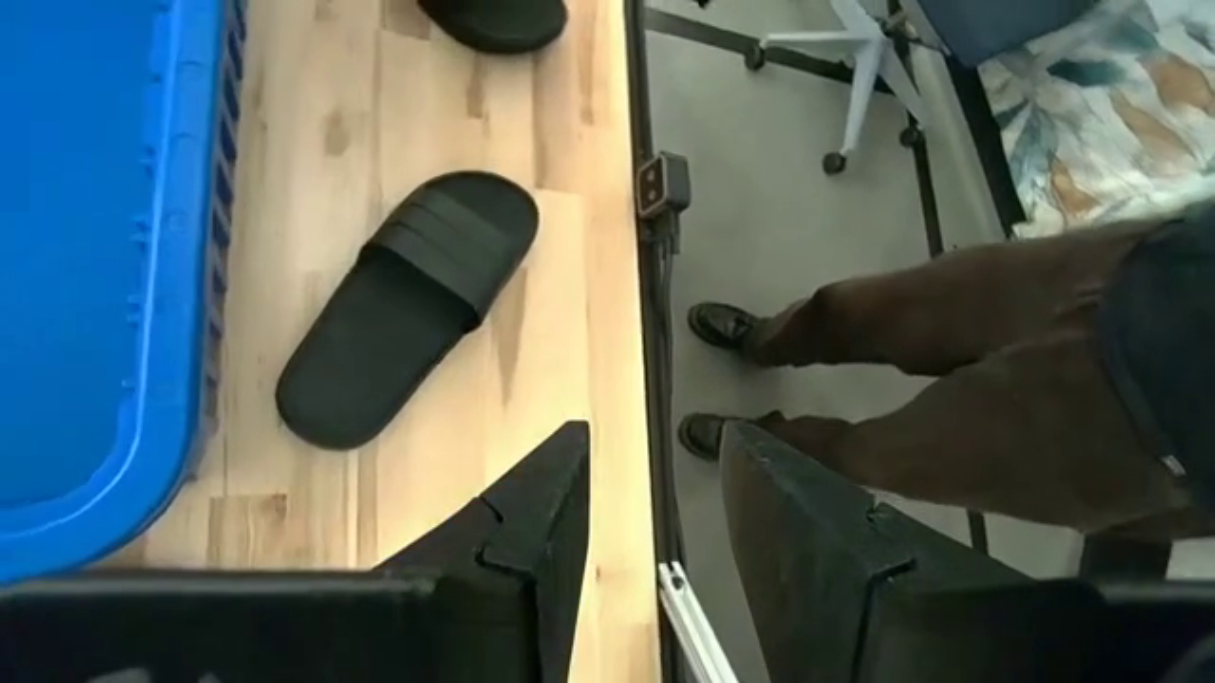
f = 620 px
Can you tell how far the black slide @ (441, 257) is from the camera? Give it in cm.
About 41.5 cm
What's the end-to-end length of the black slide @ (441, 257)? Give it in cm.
About 23.1 cm
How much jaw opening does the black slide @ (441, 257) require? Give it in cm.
About 8.7 cm
